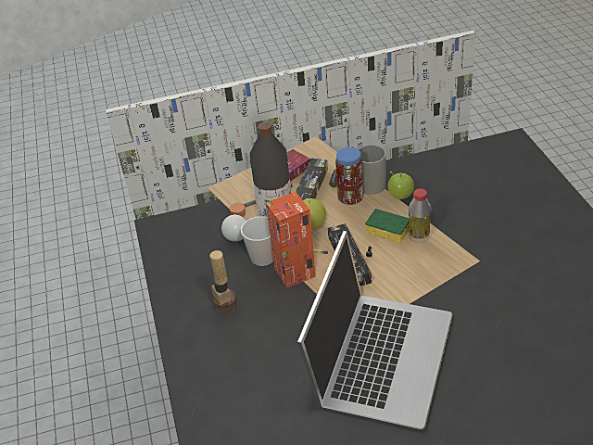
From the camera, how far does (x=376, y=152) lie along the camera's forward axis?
2.13m

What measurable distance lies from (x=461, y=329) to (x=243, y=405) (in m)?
0.50

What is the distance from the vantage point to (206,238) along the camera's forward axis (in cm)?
205.9

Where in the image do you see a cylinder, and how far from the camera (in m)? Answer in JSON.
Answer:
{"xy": [219, 267], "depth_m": 1.774}

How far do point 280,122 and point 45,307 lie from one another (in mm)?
1185

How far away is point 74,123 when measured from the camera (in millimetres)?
3908

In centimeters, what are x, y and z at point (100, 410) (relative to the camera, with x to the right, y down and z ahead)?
(-63.4, 60.7, 263.5)

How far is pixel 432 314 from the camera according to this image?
1794 mm

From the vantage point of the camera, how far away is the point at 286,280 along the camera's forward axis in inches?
74.37

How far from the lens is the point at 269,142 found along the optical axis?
187.3 centimetres

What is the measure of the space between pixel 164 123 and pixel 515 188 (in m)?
1.01

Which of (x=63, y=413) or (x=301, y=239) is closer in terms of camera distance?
(x=301, y=239)

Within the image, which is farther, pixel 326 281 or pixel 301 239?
pixel 301 239

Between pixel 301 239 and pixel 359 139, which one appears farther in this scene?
pixel 359 139

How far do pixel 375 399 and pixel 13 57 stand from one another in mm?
3348

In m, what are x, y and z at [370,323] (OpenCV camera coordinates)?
(0.162, 0.221, 1.789)

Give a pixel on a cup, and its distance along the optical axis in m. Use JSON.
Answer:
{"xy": [258, 233], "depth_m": 1.983}

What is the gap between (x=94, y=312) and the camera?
2.96 meters

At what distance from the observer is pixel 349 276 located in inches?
69.58
